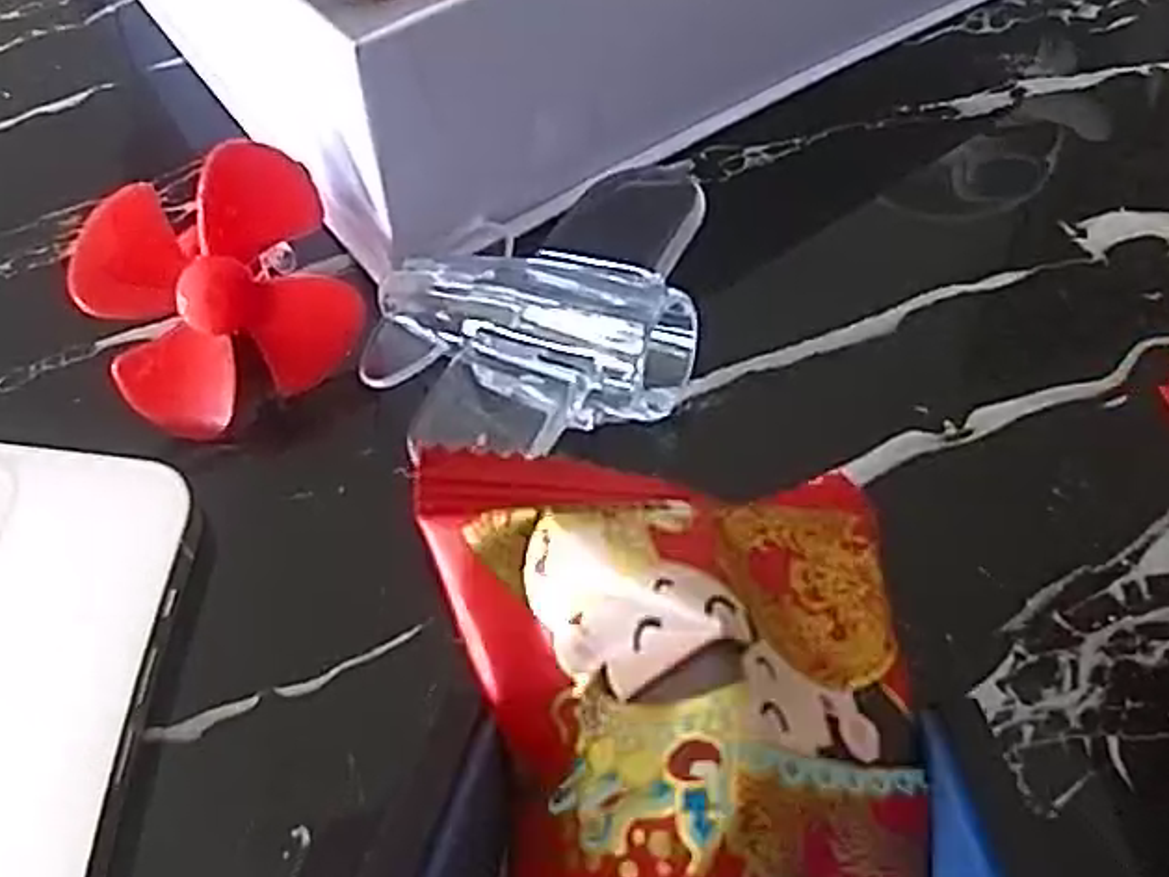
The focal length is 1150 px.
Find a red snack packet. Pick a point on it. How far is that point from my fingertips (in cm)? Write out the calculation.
Where the fingertips would meet: pixel (711, 715), depth ≈ 13.1 cm
Red snack packet: pixel (692, 673), depth ≈ 10.4 cm
Forward = object depth - fingertip depth = 10.4 - 13.1 = -2.7 cm
Right of the fingertips ≈ -0.2 cm
Down from the fingertips ≈ -1.1 cm
Straight-line distance = sqrt(forward^2 + right^2 + down^2) = sqrt((-2.7)^2 + (-0.2)^2 + (-1.1)^2) = 2.9 cm
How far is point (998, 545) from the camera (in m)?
0.193
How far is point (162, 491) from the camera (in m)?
0.182
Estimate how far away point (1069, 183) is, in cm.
25.0
